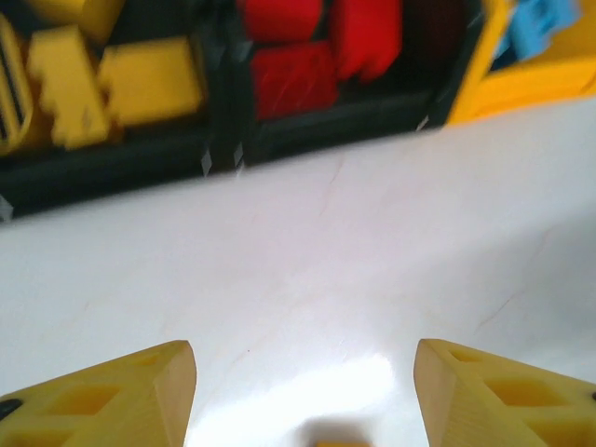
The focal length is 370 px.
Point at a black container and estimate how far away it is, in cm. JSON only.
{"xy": [54, 177], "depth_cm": 15.8}
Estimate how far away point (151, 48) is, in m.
0.17
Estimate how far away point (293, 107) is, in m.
0.20
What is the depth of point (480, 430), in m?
0.06
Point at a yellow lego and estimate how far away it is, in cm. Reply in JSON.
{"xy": [150, 79], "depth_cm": 17.2}
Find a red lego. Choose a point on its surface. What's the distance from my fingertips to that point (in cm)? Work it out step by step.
Where the fingertips would meet: at (304, 359), depth ≈ 9.4 cm
Red lego: at (365, 27), depth ≈ 19.6 cm
Ahead = object depth - fingertip depth = 19.6 - 9.4 = 10.2 cm
Right of the fingertips ≈ 3.4 cm
Down from the fingertips ≈ -14.0 cm
Straight-line distance = √(ahead² + right² + down²) = √(10.2² + 3.4² + (-14.0)²) = 17.7 cm
